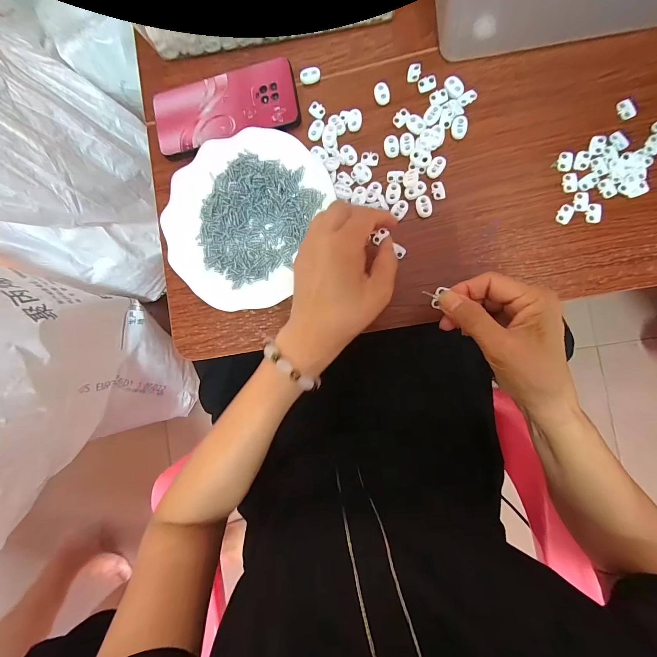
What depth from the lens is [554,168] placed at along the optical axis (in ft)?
1.006

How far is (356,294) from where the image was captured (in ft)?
0.769

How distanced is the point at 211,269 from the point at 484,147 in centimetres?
31.5

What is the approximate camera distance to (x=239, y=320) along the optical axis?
0.346 m

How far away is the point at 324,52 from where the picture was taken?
1.126 ft

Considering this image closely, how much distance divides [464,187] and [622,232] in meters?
0.157

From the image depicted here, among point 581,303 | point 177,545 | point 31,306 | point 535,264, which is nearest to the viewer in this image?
point 177,545

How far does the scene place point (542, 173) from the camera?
310 millimetres

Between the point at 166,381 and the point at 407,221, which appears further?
the point at 166,381

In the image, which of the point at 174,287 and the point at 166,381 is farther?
the point at 166,381

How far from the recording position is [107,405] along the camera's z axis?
2.120ft

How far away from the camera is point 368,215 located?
243 millimetres

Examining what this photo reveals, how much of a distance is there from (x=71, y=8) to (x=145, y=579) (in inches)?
36.52

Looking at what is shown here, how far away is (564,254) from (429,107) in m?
0.205

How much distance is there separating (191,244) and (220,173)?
84mm

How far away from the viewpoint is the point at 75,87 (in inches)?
20.46

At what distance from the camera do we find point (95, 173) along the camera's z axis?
20.47 inches

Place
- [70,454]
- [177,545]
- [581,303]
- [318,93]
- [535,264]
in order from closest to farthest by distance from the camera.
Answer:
[177,545], [535,264], [318,93], [70,454], [581,303]

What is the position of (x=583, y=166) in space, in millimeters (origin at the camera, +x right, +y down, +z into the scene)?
(252, -160, 302)

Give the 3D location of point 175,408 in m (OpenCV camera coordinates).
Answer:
(-0.392, 0.207, 0.785)

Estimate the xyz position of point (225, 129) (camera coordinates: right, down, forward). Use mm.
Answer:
(-115, -221, 339)

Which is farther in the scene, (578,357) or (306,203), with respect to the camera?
(578,357)

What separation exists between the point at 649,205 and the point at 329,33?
37.6 centimetres
